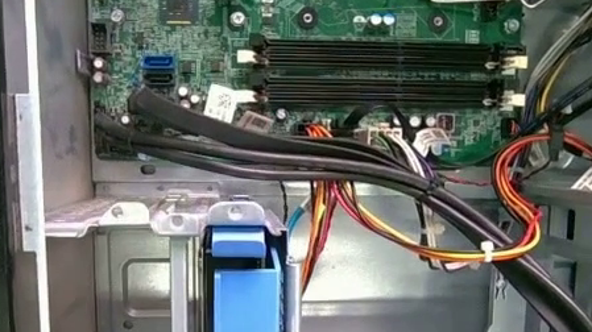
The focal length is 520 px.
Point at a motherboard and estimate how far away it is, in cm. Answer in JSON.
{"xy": [288, 4], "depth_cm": 28.9}
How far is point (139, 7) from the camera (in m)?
0.284
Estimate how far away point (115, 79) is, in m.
0.288
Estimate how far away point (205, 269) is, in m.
0.166
